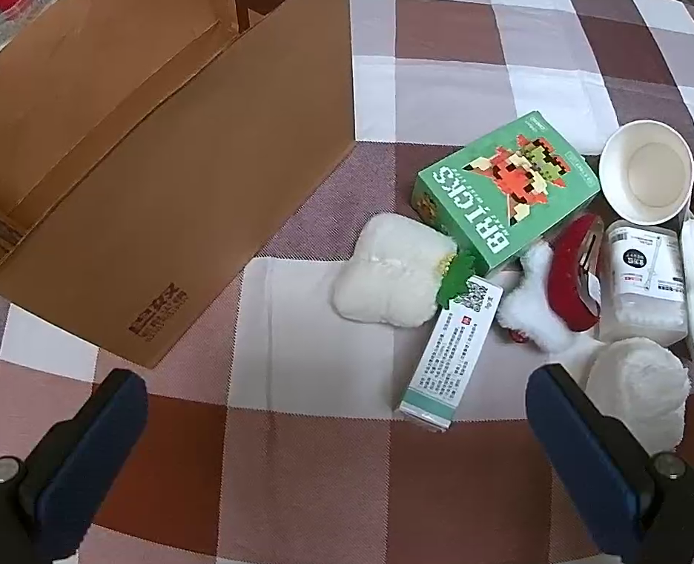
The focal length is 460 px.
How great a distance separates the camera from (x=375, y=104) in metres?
0.362

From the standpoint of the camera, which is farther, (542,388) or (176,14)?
(176,14)

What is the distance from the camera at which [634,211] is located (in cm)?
27.1

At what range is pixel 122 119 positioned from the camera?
300 millimetres

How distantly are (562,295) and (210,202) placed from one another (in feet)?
0.681

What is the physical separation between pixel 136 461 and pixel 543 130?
366mm

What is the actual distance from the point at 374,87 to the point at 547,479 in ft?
1.098

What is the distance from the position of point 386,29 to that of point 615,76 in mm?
240

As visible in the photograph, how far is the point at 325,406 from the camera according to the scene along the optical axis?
0.281 m

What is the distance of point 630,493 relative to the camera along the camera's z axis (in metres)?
0.062

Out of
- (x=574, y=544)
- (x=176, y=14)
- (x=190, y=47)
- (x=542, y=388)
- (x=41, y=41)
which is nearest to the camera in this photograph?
(x=542, y=388)

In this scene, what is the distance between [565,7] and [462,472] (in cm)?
48.5

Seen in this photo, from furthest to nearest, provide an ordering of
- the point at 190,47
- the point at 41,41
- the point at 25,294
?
the point at 190,47, the point at 41,41, the point at 25,294

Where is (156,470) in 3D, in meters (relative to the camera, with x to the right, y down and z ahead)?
(-0.125, 0.128, 0.269)

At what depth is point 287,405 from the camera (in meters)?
0.282

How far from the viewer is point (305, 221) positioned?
1.069ft

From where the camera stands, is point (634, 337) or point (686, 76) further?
point (686, 76)

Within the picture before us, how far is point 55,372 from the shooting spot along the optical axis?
292 millimetres

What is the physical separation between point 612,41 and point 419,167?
29.7 cm

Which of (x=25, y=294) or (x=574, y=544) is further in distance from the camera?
(x=574, y=544)

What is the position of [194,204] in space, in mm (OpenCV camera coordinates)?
(-78, -39, 222)

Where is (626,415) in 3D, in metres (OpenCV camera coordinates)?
(0.159, 0.080, 0.219)

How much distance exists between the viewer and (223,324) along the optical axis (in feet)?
0.992
